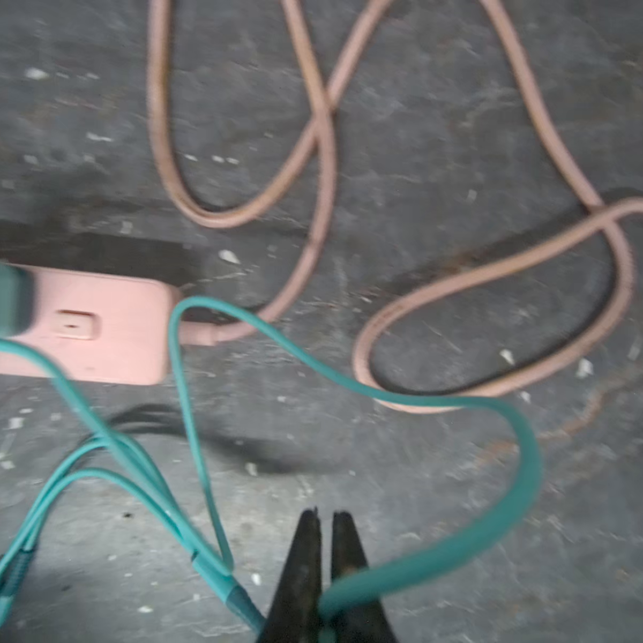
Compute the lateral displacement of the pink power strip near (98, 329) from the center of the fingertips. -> 4.0 in to the left, approximately.
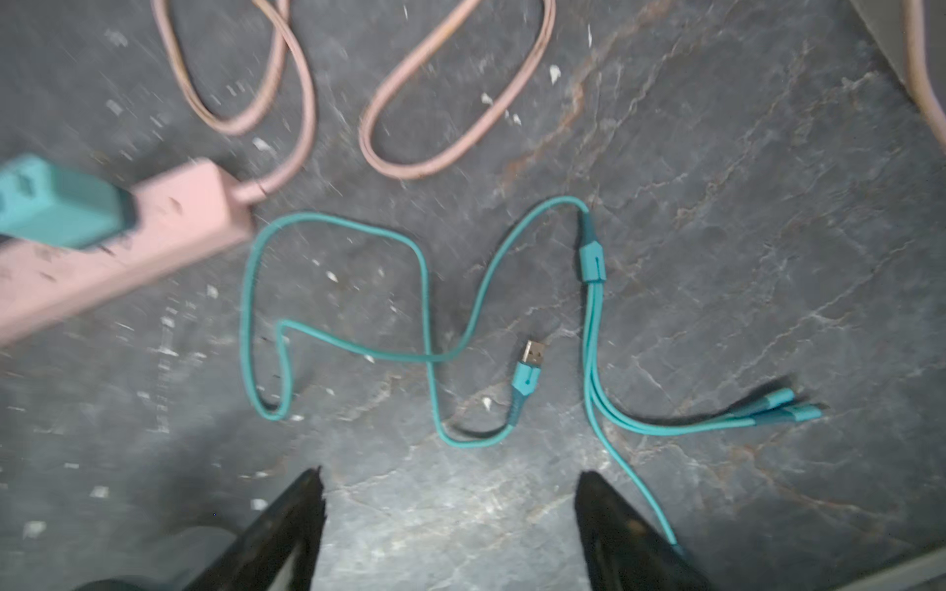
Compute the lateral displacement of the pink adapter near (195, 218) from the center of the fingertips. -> 6.2 in to the left, approximately.
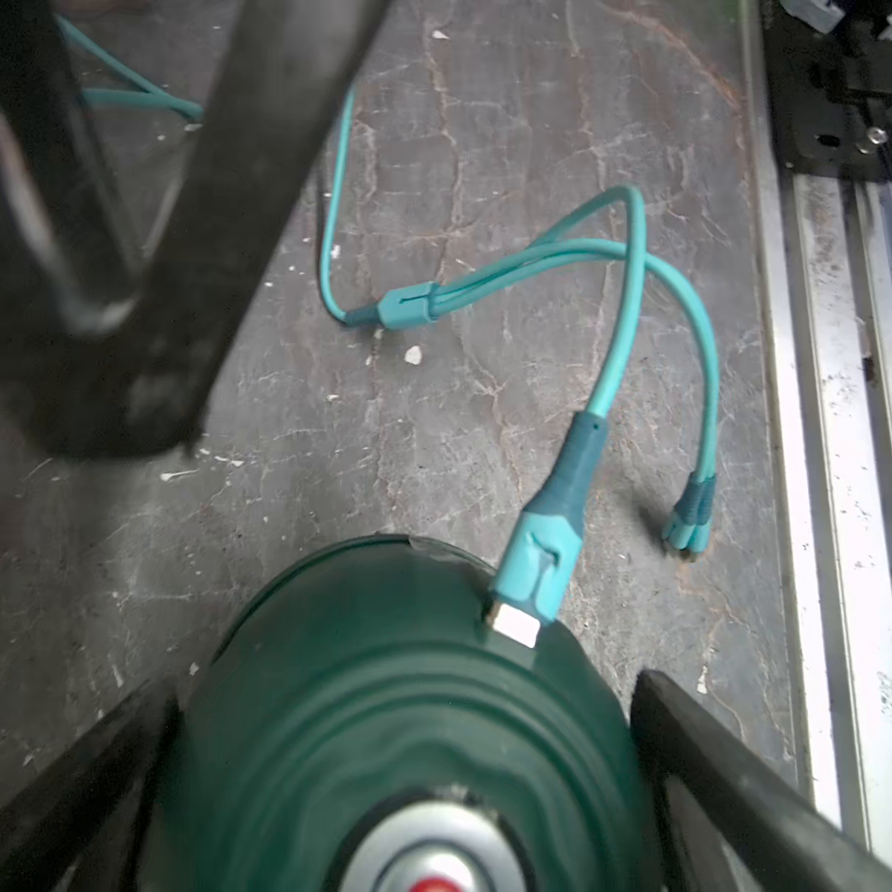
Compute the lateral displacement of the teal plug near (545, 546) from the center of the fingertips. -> 0.9 in to the right, approximately.
